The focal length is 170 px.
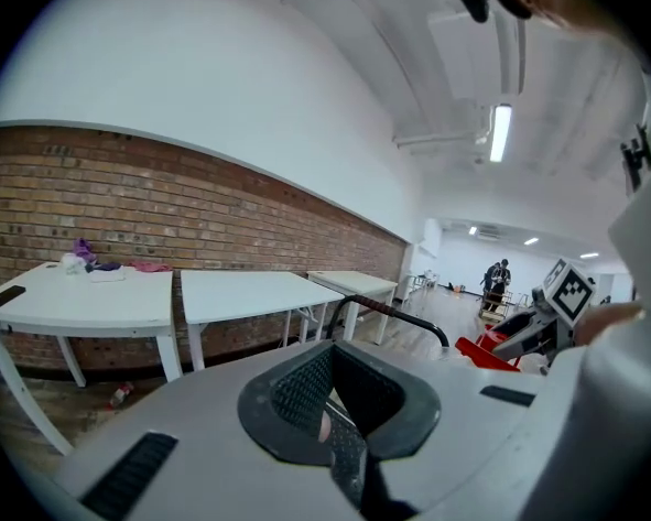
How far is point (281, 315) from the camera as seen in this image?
4.580 ft

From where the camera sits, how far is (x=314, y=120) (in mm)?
1057

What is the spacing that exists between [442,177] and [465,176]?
513 mm

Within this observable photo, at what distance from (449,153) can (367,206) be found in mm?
2242

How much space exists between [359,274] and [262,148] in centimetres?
151.4

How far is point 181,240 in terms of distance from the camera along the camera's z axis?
0.77 meters

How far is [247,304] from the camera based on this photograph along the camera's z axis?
60.5cm

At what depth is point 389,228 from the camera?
7.585 ft

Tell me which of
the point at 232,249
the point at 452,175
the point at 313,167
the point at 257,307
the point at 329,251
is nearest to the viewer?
the point at 257,307

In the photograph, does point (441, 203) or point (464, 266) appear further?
point (464, 266)

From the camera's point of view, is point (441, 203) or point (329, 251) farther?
point (441, 203)

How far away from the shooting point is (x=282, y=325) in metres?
1.42

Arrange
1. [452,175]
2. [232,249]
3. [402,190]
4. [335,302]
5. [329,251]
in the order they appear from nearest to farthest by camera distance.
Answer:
1. [232,249]
2. [329,251]
3. [335,302]
4. [402,190]
5. [452,175]

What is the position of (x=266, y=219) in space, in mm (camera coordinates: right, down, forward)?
(-424, -291, 1133)

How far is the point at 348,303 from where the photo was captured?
2039mm

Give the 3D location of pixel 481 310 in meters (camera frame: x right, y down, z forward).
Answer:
(3.957, 1.257, 3.166)

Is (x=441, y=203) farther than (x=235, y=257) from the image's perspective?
Yes

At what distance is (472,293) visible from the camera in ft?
15.24

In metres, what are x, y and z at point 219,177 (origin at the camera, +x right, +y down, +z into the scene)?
(-0.638, -0.499, 0.850)

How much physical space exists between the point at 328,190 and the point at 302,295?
3.014 feet

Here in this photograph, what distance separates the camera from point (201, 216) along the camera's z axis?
0.82 meters

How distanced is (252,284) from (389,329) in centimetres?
202.8

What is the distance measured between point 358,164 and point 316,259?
1054mm
